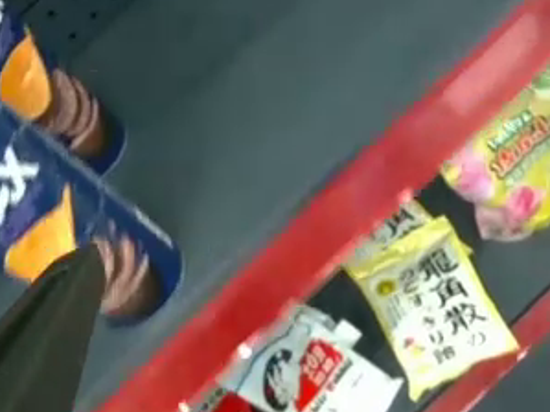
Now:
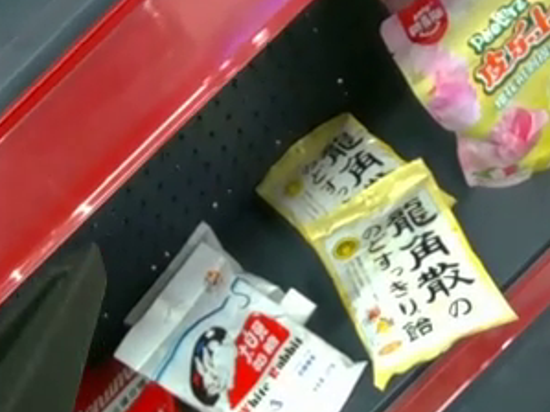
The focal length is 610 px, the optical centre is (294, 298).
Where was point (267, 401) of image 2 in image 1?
[325, 409]
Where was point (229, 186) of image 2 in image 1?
hidden
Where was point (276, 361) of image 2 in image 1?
[333, 378]
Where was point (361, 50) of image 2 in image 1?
hidden
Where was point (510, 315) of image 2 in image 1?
[515, 346]
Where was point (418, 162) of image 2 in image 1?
[442, 219]
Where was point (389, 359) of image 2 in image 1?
[421, 377]
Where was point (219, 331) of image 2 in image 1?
[286, 353]
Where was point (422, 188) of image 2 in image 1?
[446, 241]
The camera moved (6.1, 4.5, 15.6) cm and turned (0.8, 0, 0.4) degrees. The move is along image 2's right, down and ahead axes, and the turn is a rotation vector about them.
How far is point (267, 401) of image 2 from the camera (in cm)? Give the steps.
In image 1: (325, 409)
Lens distortion: small
With the camera's turn undone = (325, 409) rotated by (-0.8, 0, -0.4) degrees = (326, 418)
Parallax in x = 326 - 267 = 59 px
Pixels from centre = 326 - 294 = 32 px
Depth = (focal length × move right - pixels from centre × move ahead) / parallax = (610 × 6.1 - 32 × 15.6) / 59 = (3721 - 499.2) / 59 = 3221.8 / 59 = 54.6 cm
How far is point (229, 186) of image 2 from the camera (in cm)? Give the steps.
In image 1: hidden, so can't triangulate
Depth by eye ≈ 66.3 cm
